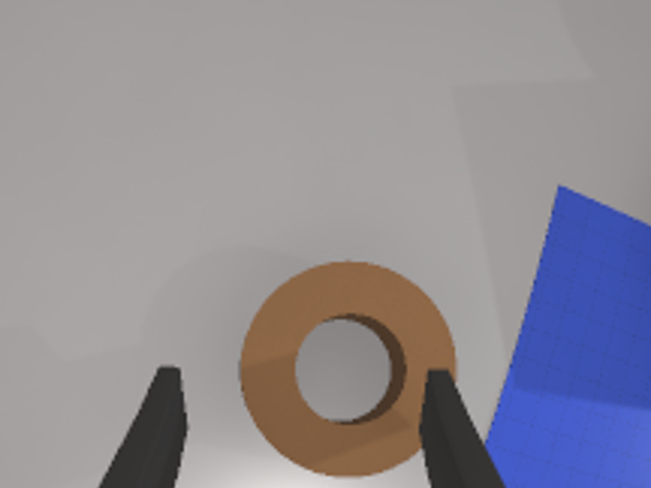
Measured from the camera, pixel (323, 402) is 0.201 m away.
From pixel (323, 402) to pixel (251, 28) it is 0.130 m.
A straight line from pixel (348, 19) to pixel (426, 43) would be 0.030 m long.
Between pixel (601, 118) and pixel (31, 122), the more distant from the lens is pixel (601, 118).
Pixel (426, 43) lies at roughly 0.232 m from the camera.
